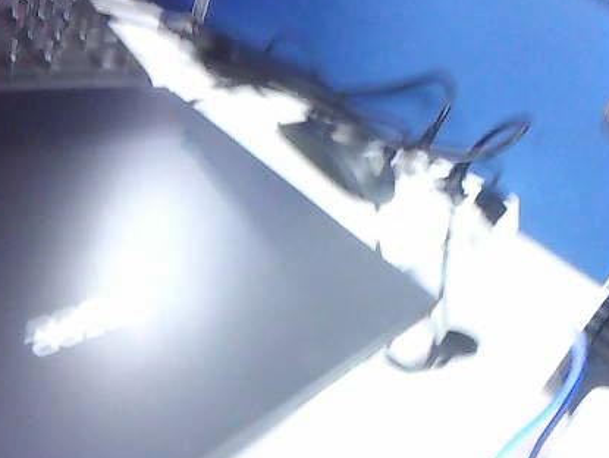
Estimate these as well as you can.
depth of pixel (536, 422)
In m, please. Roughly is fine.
0.43 meters.
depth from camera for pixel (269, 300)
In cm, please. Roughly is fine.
31 centimeters.
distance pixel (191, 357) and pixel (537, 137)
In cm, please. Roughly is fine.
51 centimeters.
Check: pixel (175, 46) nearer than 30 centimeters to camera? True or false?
False.
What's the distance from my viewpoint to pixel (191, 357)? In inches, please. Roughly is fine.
10 inches.
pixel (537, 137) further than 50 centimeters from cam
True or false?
True.
